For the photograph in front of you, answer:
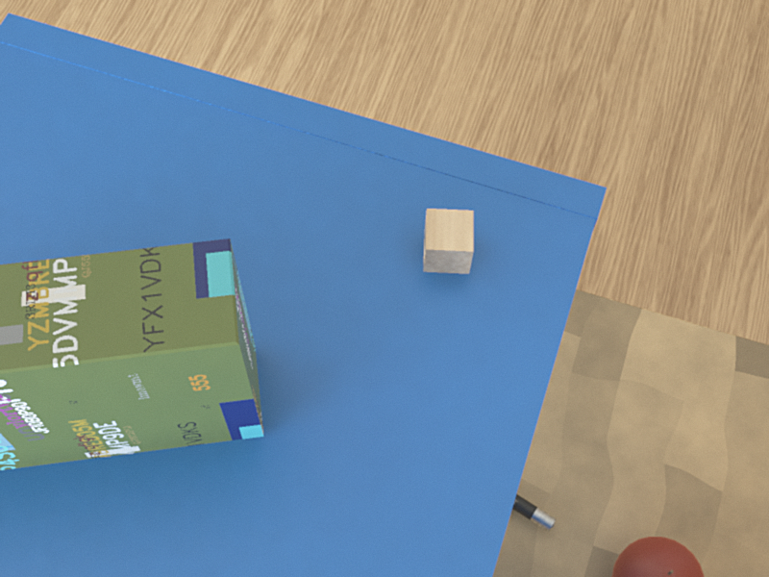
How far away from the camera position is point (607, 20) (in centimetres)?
207.0

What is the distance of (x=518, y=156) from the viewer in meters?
1.918

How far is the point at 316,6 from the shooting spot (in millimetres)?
2074

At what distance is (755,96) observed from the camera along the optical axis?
199.0 cm

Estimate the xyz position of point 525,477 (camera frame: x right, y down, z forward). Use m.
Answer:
(0.137, 0.184, 1.005)

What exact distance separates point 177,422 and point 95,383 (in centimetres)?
4.8

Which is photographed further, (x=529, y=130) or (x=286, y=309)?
(x=529, y=130)

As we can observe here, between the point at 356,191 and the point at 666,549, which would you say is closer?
the point at 356,191

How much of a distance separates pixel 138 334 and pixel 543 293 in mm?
176

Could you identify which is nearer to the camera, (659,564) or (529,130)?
(659,564)

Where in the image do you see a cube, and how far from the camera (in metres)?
[448,240], 0.411 metres

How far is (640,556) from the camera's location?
0.906m

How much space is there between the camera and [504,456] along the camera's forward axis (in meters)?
0.391

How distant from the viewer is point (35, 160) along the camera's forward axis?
0.447 m

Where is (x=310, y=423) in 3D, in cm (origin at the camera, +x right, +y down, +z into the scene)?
(-2.8, 5.2, 39.5)

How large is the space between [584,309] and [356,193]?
68.7 centimetres

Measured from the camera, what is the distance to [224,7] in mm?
2068

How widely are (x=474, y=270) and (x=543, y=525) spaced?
1.981 ft
